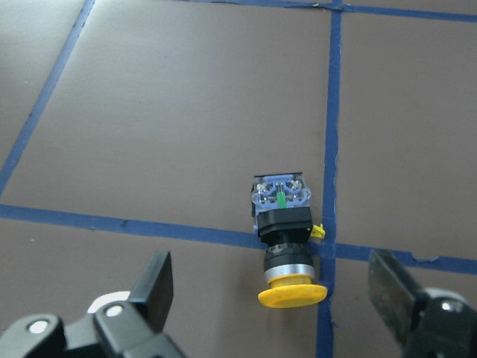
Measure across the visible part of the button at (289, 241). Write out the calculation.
True size ≈ 8.0 cm
Endpoints: (285, 174), (294, 307)
Size in pixels = √((294 - 285)² + (307 - 174)²) = 133 px
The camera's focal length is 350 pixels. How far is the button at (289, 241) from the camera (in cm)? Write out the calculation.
Depth = focal length × true size / size in pixels = 350 × 8.0 / 133 = 21.1 cm
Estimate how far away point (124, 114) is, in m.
0.282
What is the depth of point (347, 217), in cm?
24.0
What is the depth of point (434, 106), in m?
0.280
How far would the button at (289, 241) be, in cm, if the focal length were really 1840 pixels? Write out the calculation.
Depth = focal length × true size / size in pixels = 1840 × 8.0 / 133 = 110.7 cm
